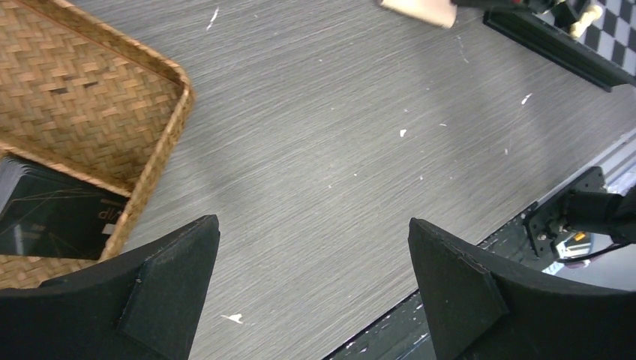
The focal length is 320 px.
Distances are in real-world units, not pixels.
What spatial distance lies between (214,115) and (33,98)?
5.44 inches

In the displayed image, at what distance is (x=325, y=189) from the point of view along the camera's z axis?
35.9 cm

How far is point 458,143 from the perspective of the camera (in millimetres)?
433

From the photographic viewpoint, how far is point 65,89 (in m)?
0.262

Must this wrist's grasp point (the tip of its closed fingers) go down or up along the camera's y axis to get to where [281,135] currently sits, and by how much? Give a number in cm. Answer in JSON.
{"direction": "up", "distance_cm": 6.5}

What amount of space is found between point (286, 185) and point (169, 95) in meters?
0.140

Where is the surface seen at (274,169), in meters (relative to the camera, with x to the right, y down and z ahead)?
(-0.045, -0.011, 0.336)

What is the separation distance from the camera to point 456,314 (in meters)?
0.098

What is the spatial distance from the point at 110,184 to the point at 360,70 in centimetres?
27.3

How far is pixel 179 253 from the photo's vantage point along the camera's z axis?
10.6cm

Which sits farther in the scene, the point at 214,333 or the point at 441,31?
the point at 441,31

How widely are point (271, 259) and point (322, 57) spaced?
224 mm

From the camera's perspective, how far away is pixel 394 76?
0.389m

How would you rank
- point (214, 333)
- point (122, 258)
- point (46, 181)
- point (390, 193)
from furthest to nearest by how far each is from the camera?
1. point (390, 193)
2. point (214, 333)
3. point (46, 181)
4. point (122, 258)

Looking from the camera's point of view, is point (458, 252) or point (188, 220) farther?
point (188, 220)

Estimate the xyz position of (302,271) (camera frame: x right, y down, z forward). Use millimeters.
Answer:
(-17, 99, 353)

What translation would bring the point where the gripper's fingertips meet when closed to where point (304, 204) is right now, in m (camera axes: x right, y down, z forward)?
(-0.012, 0.007, 0.201)

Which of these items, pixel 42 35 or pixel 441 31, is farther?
pixel 441 31

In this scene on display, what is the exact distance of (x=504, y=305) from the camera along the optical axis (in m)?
0.073

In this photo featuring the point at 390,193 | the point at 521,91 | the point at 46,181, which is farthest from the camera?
the point at 521,91

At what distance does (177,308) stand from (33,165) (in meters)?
0.187

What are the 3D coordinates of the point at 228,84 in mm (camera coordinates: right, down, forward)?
(-87, -94, 314)

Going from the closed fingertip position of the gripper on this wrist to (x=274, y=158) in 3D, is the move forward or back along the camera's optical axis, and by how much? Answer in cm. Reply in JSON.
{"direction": "forward", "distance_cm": 18.6}

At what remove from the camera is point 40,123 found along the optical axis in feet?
0.843

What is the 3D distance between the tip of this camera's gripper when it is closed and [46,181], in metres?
0.196

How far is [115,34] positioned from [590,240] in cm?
71.1

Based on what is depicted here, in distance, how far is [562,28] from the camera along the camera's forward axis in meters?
0.446
